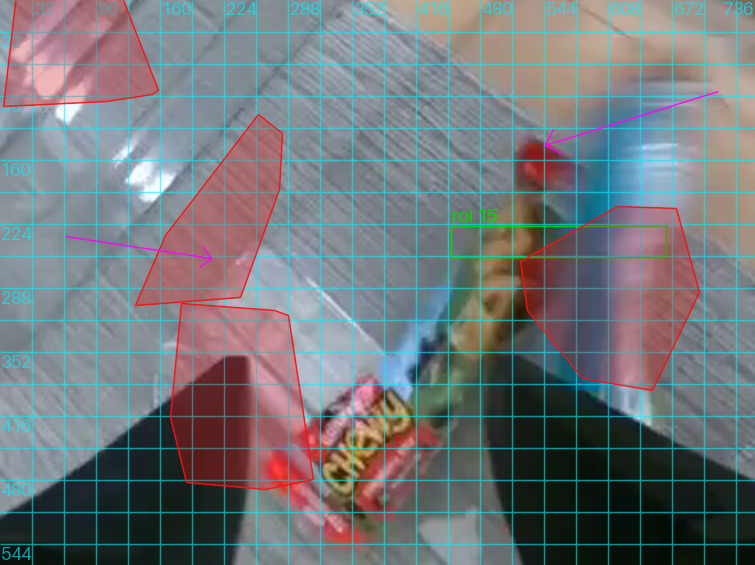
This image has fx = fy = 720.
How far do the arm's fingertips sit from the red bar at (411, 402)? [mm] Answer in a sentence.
That's about 105 millimetres.
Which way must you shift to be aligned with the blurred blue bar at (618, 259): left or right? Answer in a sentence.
I'd say right.
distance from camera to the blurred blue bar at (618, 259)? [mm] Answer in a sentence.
I'd estimate 209 millimetres.
